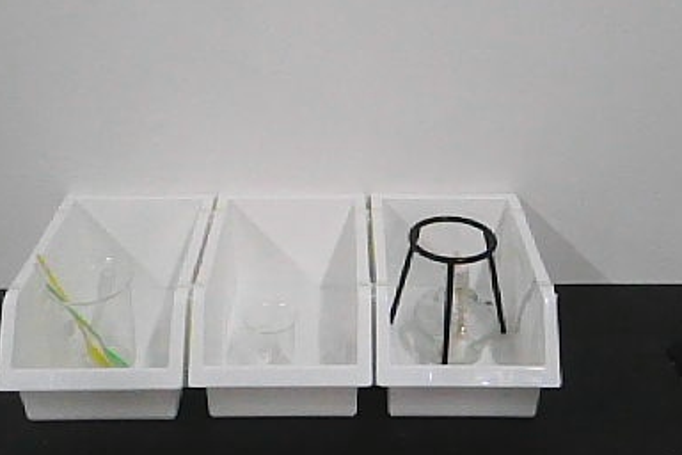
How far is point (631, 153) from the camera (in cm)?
89.9
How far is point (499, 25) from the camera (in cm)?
84.2
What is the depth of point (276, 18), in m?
0.840
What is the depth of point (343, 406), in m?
0.761
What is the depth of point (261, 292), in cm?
94.2
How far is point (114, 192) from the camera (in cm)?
90.8
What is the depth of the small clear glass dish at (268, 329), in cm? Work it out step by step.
Endpoints: (244, 329), (293, 329)
Real size ~ 5.0 cm
Apparent size = 293 - 244 = 49 px
Focal length ~ 870 px
Depth = focal length * real size / apparent size = 870 * 5.0 / 49 = 88.8 cm
